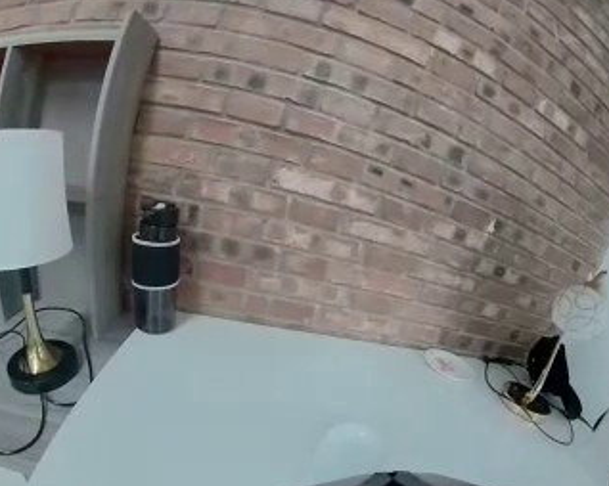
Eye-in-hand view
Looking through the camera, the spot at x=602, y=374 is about 52 centimetres away.
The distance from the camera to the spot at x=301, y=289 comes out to 69 centimetres.
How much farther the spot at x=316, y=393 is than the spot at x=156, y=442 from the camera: 16 centimetres.
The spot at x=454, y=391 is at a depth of 55 centimetres.
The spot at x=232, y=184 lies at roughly 64 centimetres from the camera.
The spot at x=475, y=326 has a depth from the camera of 72 centimetres.
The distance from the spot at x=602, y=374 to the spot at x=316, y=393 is 91 centimetres.
